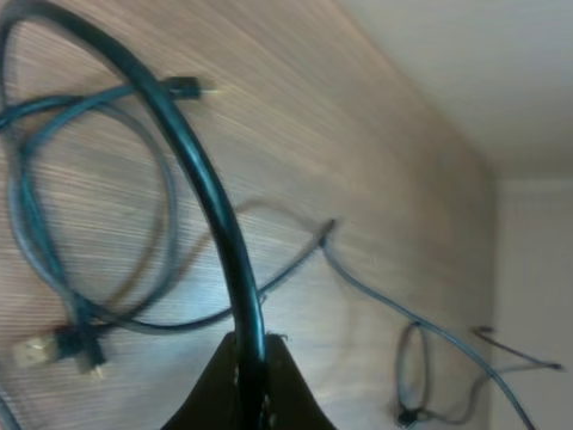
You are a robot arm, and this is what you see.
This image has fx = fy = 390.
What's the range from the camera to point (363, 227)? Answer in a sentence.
It's roughly 418 millimeters from the lens.
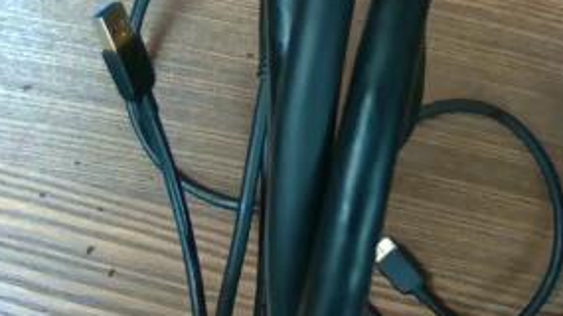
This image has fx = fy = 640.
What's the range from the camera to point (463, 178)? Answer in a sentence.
It's roughly 299 millimeters from the lens.
